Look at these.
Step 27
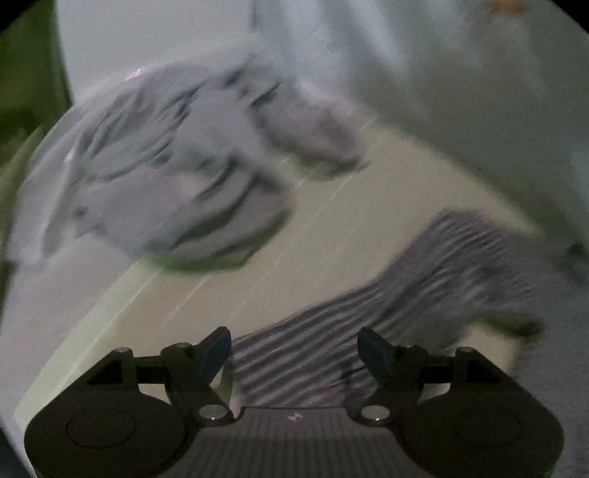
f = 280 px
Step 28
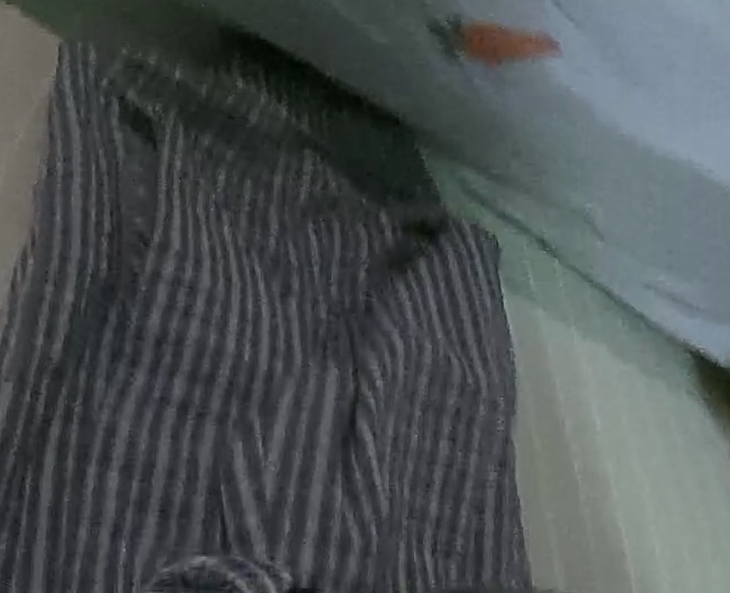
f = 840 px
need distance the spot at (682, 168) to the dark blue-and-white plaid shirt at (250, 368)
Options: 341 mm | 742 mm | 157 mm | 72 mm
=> 341 mm
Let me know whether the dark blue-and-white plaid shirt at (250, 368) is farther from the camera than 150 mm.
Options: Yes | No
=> Yes
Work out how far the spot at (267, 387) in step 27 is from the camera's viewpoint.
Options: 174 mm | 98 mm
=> 174 mm
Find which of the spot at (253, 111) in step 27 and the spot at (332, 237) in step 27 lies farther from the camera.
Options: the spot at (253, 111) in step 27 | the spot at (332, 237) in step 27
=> the spot at (253, 111) in step 27
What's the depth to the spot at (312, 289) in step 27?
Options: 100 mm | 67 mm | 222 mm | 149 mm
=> 222 mm
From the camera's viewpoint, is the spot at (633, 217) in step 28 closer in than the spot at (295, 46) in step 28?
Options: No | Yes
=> No
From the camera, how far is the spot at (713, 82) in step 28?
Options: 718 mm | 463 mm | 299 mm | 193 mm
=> 463 mm
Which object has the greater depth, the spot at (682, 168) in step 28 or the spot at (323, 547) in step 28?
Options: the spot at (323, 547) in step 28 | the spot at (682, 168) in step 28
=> the spot at (682, 168) in step 28
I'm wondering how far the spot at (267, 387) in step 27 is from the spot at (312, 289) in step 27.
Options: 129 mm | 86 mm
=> 86 mm
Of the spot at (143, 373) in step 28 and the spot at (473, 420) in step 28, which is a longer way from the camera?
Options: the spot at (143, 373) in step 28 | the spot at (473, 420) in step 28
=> the spot at (473, 420) in step 28
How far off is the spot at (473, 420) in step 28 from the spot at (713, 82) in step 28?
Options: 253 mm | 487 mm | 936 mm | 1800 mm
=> 253 mm
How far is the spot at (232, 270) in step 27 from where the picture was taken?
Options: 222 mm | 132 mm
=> 222 mm
